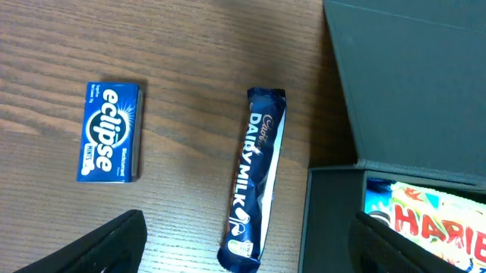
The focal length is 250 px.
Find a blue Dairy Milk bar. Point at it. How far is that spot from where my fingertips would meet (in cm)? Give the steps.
Where the fingertips would meet: pixel (242, 224), depth ≈ 9.5 cm
Blue Dairy Milk bar: pixel (257, 178), depth ≈ 18.9 cm
Forward = object depth − fingertip depth = 18.9 − 9.5 = 9.4 cm
Right of the fingertips ≈ 1.0 cm
Down from the fingertips ≈ -0.2 cm
Total distance = √(forward² + right² + down²) = √(9.4² + 1.0² + (-0.2)²) = 9.5 cm
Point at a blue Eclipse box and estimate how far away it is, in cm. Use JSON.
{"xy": [112, 132], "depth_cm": 18.4}
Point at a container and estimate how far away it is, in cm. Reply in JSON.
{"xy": [329, 220], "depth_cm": 17.4}
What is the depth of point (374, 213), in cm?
17.5
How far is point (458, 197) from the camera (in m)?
0.198
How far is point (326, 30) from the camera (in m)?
0.240
